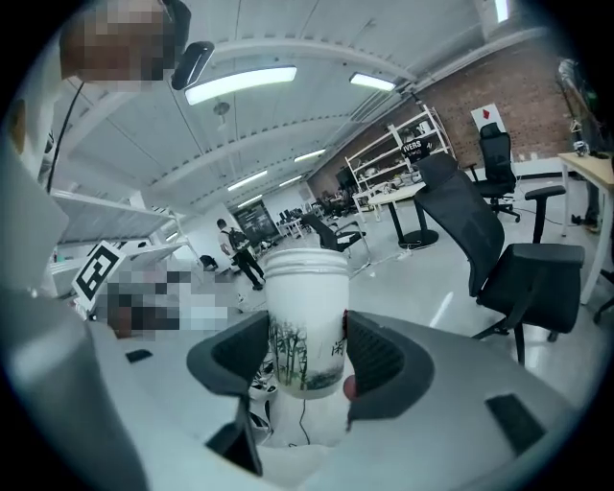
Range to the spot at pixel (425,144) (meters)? Close to 2.14 m.
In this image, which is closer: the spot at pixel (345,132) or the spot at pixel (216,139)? The spot at pixel (216,139) is closer.
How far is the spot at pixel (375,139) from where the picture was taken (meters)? About 3.82 m.
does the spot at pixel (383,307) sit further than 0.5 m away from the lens Yes
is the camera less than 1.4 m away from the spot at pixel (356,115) No
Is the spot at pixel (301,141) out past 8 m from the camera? No
